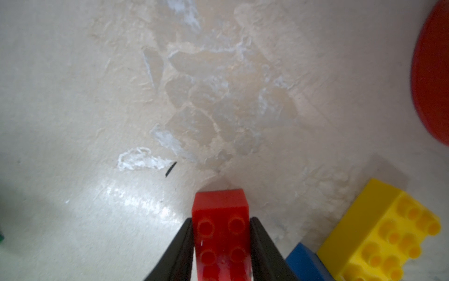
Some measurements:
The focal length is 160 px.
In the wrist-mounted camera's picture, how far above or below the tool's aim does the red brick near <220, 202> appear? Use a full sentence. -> The gripper's vertical error to the red brick near <220, 202>, expressed in its own frame, is 0.6 in up.
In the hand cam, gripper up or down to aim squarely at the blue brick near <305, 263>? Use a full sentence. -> In the gripper's camera frame, the direction toward the blue brick near <305, 263> is down.
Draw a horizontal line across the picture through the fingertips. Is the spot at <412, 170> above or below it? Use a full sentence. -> The spot at <412, 170> appears above the fingertips in the picture.
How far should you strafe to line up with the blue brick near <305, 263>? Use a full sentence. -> Measured sideways from the fingers, the position of the blue brick near <305, 263> is 2.1 in right.
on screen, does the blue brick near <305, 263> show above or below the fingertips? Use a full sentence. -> The blue brick near <305, 263> appears below the fingertips in the photo.
